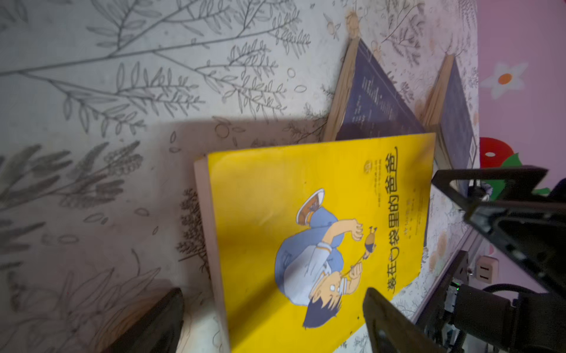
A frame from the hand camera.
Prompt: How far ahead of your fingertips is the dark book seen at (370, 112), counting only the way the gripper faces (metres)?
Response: The dark book seen at (370, 112): 0.110 metres.

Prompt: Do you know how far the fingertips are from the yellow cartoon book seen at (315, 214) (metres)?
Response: Around 0.047 metres to the yellow cartoon book seen at (315, 214).

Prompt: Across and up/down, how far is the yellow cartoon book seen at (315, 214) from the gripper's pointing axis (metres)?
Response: To line the gripper up with the yellow cartoon book seen at (315, 214) in its own frame, it should move 0.024 metres to the right and 0.023 metres up.

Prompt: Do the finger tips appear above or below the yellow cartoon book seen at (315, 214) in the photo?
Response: In the photo, the finger tips are below the yellow cartoon book seen at (315, 214).

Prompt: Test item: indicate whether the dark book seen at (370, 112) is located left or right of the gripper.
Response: Right!

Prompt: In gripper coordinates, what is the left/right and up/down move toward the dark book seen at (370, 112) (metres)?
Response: To line the gripper up with the dark book seen at (370, 112) in its own frame, it should move 0.082 metres to the right and 0.065 metres up.

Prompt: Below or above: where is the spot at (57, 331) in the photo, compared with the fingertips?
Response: The spot at (57, 331) appears below the fingertips in the photo.

